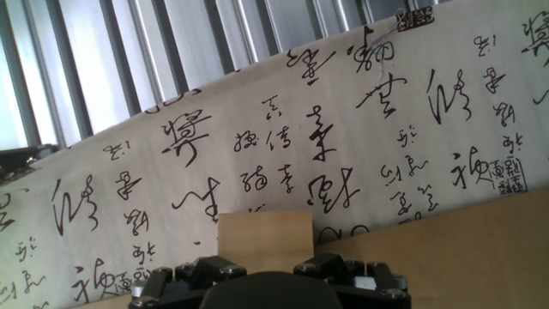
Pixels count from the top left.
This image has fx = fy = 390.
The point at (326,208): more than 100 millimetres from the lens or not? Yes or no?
Yes
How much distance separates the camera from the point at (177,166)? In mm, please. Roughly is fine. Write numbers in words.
Three hundred three millimetres
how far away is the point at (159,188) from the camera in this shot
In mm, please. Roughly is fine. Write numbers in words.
Three hundred one millimetres
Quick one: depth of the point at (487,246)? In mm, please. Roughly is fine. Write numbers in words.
Three hundred nine millimetres
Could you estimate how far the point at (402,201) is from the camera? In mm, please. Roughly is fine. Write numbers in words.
Three hundred thirteen millimetres
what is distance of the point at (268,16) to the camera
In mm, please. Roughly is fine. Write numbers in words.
Three hundred eighteen millimetres
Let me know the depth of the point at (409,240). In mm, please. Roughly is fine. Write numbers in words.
Three hundred six millimetres
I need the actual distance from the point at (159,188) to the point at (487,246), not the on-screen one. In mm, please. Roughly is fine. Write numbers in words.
Two hundred sixty-three millimetres
